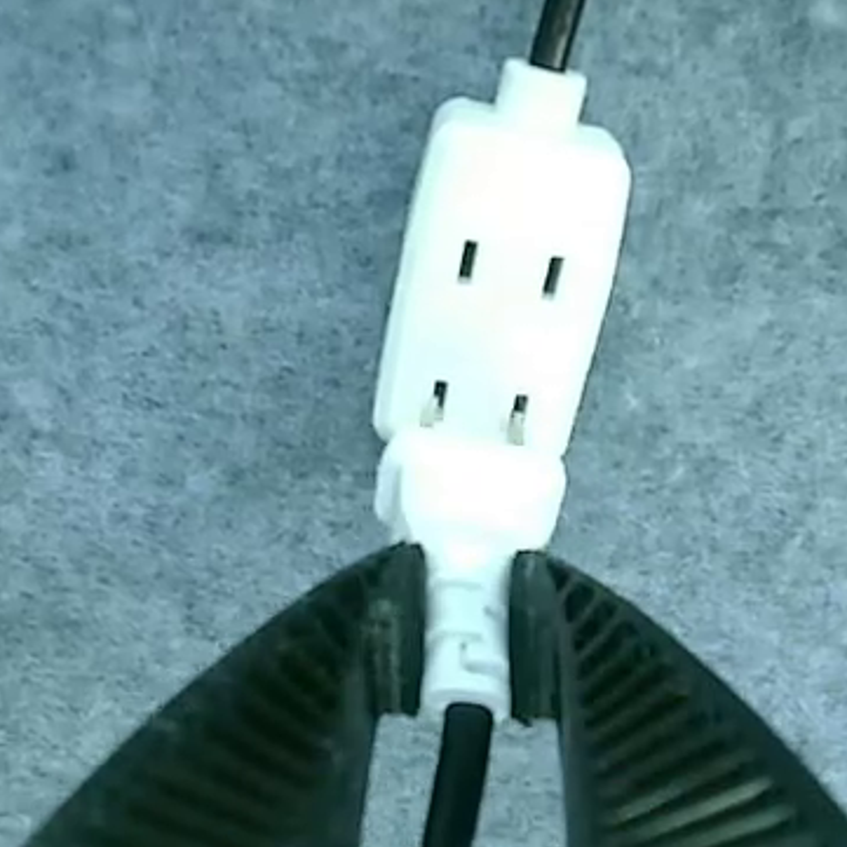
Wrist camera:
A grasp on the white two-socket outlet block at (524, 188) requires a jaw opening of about 2.8 centimeters.
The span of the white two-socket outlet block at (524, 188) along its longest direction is 4.9 centimeters.
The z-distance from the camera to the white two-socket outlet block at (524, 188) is 13.5 centimeters.
